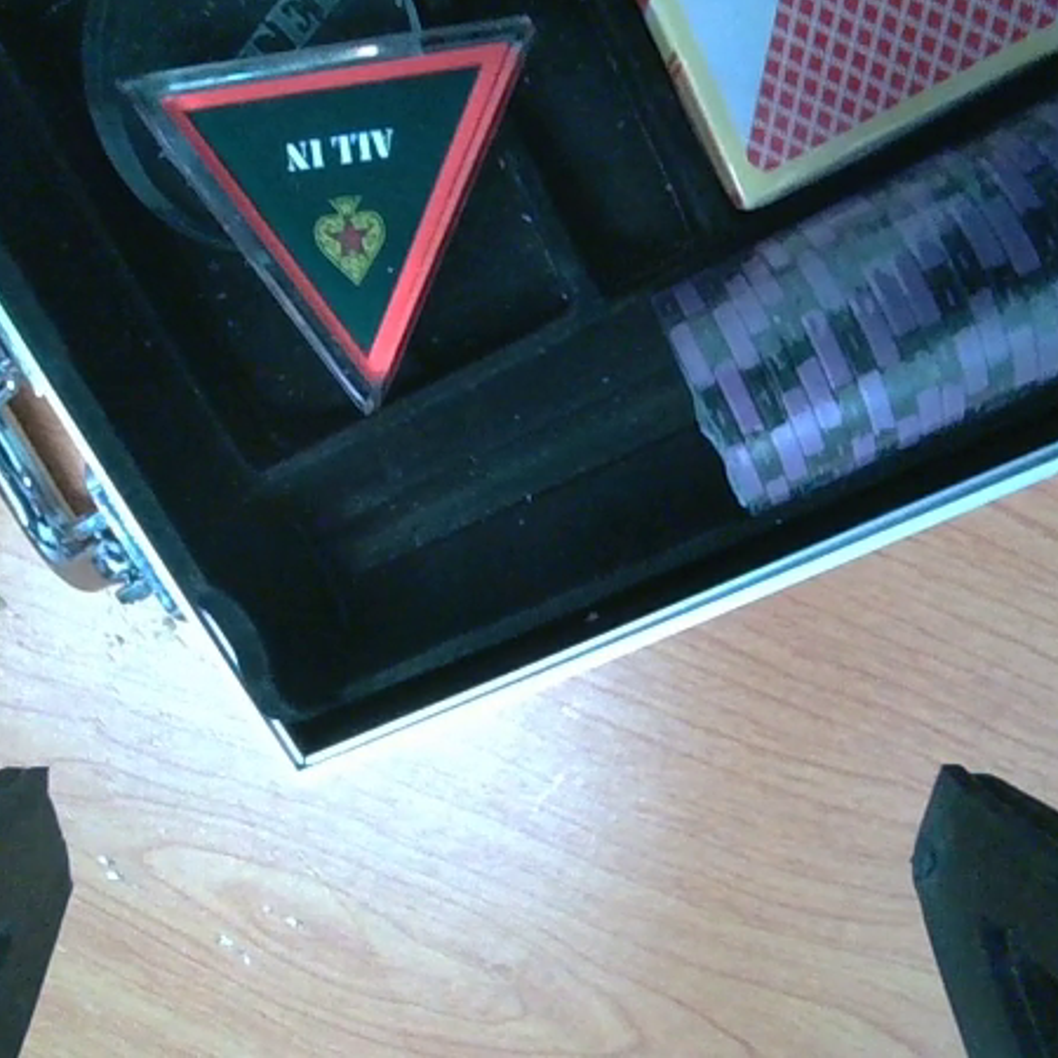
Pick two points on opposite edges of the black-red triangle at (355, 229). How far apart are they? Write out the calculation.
Real size ≈ 5.8 cm
Edges: (324, 46), (383, 394)
Size in pixels = √((383 - 324)² + (394 - 46)²) = 353 px
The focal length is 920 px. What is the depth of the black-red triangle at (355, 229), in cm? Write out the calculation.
Distance from the camera = focal length · real size / size in pixels = 920 · 5.8 / 353 = 15.1 cm
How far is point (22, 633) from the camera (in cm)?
21.8
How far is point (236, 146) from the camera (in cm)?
15.8
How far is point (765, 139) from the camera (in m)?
0.14
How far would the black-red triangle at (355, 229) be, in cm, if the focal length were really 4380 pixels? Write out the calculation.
Distance from the camera = focal length · real size / size in pixels = 4380 · 5.8 / 353 = 72.0 cm
